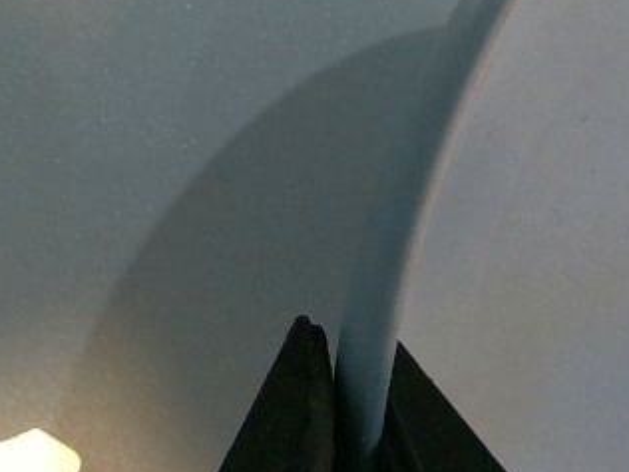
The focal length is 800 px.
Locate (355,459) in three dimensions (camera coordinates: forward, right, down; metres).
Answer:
(0.084, 0.004, 0.023)

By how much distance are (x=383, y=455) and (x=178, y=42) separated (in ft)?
0.281

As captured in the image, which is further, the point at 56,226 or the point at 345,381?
the point at 56,226

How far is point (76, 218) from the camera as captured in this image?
134 millimetres

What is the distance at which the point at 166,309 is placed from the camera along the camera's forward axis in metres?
0.144

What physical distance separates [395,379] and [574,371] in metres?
0.065

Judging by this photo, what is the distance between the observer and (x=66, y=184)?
133mm

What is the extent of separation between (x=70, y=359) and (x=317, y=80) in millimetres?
69

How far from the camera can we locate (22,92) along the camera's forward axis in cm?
12.7

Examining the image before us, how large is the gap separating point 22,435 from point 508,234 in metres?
0.087

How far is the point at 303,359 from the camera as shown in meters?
0.088

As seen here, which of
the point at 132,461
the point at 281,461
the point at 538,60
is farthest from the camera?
the point at 132,461

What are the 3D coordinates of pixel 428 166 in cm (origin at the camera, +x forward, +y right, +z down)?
(8.3, 1.2, -0.7)

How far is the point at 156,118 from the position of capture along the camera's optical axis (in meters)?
0.139

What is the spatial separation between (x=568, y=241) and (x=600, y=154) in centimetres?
1.6

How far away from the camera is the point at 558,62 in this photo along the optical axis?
5.03 inches

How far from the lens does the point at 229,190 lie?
0.146 meters

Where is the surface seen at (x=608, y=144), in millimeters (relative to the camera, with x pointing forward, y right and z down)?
(139, 50, -16)

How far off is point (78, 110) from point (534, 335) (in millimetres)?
85

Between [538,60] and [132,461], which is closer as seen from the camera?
[538,60]

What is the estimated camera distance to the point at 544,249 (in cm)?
13.4

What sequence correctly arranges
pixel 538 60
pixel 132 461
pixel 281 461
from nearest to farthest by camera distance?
1. pixel 281 461
2. pixel 538 60
3. pixel 132 461

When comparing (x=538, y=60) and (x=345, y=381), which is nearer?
(x=345, y=381)
